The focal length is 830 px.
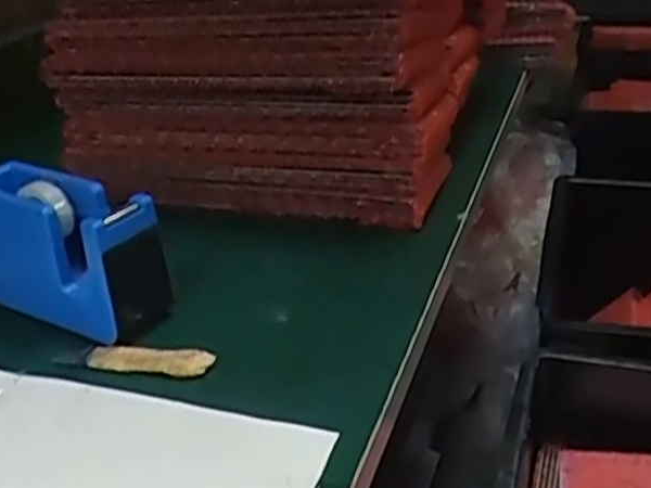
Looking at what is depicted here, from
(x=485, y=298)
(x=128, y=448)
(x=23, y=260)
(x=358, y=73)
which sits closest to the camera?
(x=128, y=448)

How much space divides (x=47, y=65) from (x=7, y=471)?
36.9 centimetres

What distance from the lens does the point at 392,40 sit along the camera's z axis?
54.0cm

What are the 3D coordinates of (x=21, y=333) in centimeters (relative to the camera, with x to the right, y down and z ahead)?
(-18.3, 5.4, 50.7)

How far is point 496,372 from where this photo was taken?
1.473 m

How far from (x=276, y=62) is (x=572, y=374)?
44.8 cm

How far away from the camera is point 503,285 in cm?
151.3

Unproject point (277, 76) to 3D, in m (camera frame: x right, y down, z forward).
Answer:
(-0.034, -0.119, 0.589)

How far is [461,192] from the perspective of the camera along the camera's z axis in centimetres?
62.3

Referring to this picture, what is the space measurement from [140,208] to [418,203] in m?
0.201

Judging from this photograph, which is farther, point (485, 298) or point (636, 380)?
point (485, 298)

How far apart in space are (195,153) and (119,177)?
0.217 feet

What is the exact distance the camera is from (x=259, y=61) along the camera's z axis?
589 mm

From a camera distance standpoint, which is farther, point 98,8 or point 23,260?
point 98,8

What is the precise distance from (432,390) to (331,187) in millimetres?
864

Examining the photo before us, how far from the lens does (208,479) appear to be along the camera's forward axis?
0.377 metres

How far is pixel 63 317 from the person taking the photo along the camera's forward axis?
495 millimetres

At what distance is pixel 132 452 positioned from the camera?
0.396 metres

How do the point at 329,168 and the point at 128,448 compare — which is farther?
the point at 329,168

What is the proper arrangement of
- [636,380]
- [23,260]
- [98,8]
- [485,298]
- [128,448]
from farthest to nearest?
1. [485,298]
2. [636,380]
3. [98,8]
4. [23,260]
5. [128,448]

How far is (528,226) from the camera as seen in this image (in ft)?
5.162

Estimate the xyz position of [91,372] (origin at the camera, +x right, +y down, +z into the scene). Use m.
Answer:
(-0.127, 0.070, 0.459)

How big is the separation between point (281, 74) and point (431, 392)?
0.915m
